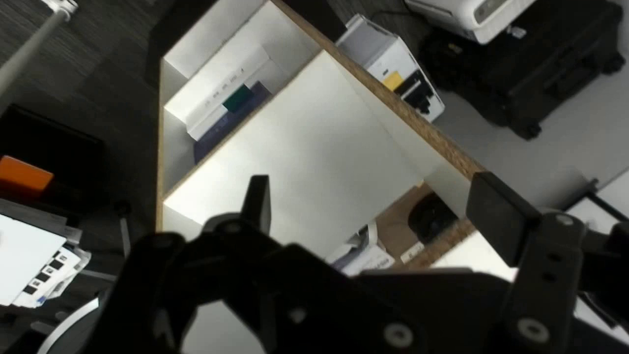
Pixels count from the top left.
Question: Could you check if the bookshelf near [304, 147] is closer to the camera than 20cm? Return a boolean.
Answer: false

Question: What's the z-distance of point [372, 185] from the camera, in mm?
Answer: It's 557mm away.

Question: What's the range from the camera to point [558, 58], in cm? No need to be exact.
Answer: I'd estimate 141cm.

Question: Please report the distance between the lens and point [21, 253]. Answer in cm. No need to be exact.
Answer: The depth is 102cm.

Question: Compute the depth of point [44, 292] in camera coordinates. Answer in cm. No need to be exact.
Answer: Around 110cm.

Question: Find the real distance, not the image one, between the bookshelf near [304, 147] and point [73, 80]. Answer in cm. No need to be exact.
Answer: roughly 138cm

